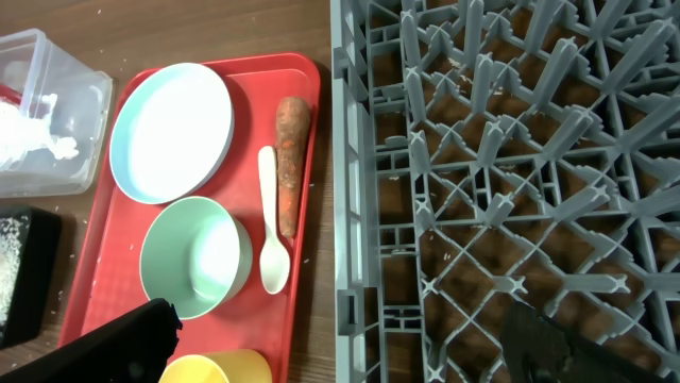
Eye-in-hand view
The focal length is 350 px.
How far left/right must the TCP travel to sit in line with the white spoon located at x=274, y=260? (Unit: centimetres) About 6.4 cm left.
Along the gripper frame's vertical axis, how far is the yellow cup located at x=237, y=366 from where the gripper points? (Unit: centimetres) The gripper's vertical error to the yellow cup located at x=237, y=366, expressed in its own frame, is 18.8 cm down.
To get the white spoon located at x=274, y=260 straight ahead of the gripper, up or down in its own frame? To aim directly at the white spoon located at x=274, y=260, the end effector must shift, in its own frame, down.
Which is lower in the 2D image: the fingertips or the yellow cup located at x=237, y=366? The yellow cup located at x=237, y=366 is lower in the 2D image.
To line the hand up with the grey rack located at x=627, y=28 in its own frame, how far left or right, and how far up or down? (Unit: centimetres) In the gripper's own frame, pointing the fingers straight at the grey rack located at x=627, y=28 calls for a shift of 24.5 cm right and 7.6 cm up.
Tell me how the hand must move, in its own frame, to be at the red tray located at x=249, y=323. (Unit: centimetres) In the end effector's own frame, reaching the red tray located at x=249, y=323 takes a move of 9.0 cm left, 19.7 cm down and 18.9 cm forward.
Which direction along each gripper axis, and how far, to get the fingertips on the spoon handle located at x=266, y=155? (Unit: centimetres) You'd move 8.0 cm left, 5.2 cm down and 29.1 cm forward.
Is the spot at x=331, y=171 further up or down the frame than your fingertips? In the frame, the spot at x=331, y=171 appears further up.
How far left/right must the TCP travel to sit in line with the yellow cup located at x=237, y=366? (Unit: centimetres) About 8.6 cm left.
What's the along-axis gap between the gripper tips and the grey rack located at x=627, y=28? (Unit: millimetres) Still 250 mm.
